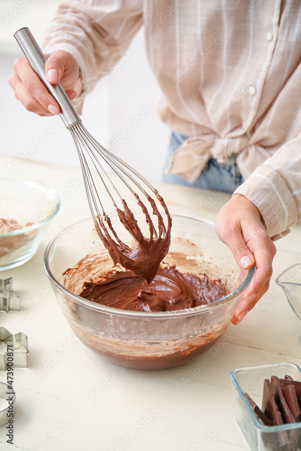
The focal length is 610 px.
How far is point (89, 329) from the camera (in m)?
0.597
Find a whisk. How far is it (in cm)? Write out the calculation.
Position in the image: (124, 171)
Endpoints: (21, 29), (156, 270)
Span in the image = √((156 − 21)² + (270 − 29)²) = 276 px
Real span ≈ 30.0 cm
Distance from the camera = focal length × real span / span in the image = 610 × 30.0 / 276 = 66.3 cm
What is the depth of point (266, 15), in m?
0.804
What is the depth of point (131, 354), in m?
0.596
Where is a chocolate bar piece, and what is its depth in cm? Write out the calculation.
Position in the image: (281, 401)
Endpoints: (272, 375), (290, 422)
Span in the image = √((290 − 272)² + (422 − 375)²) = 50 px
Real span ≈ 4.4 cm
Distance from the camera = focal length × real span / span in the image = 610 × 4.4 / 50 = 53.7 cm
